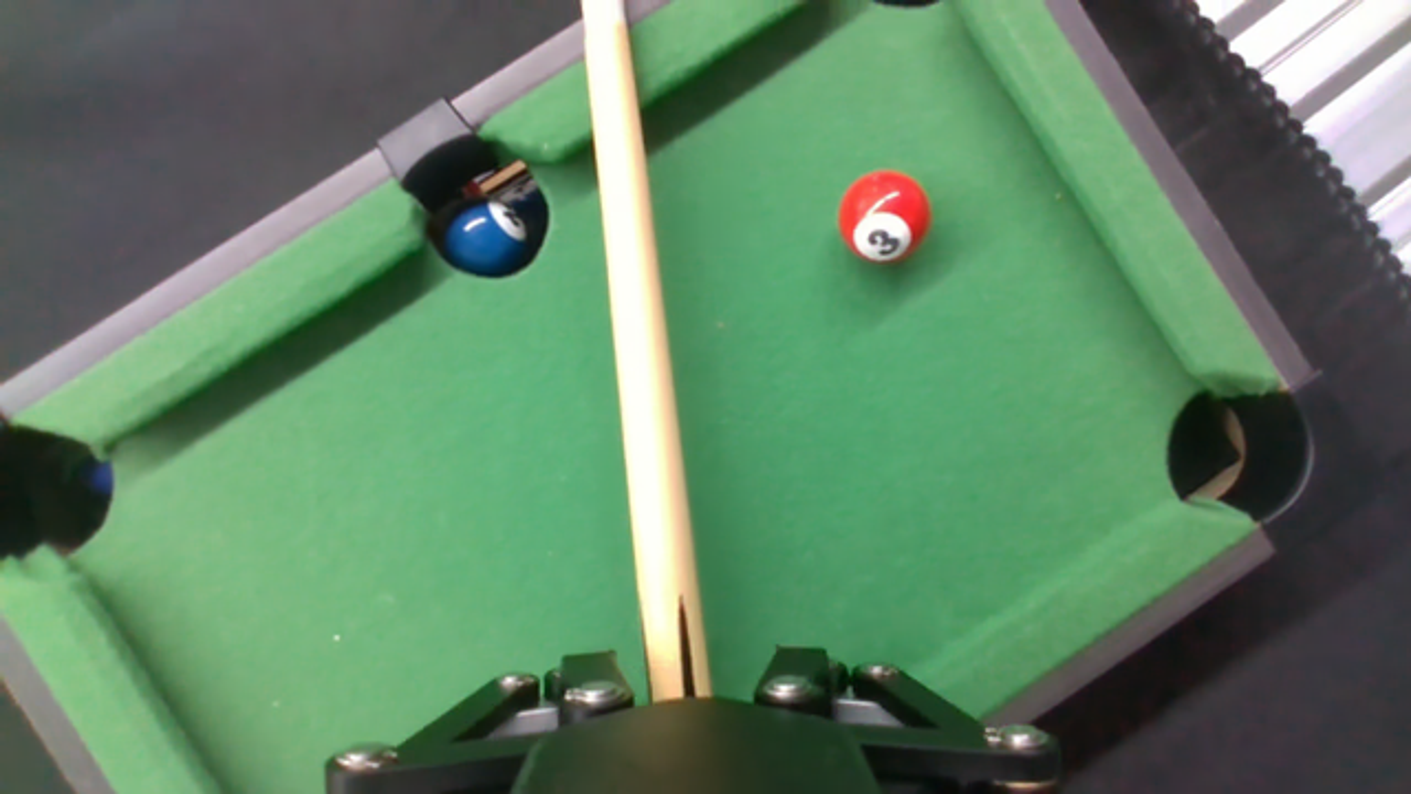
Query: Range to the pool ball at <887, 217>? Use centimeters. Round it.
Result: About 27 centimeters
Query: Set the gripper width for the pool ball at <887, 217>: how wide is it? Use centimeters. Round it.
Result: About 2 centimeters
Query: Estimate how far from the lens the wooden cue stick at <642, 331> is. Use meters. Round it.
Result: About 0.26 meters
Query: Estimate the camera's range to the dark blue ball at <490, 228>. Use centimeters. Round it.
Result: About 29 centimeters
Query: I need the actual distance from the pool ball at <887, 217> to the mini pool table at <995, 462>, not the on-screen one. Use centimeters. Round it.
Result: About 8 centimeters
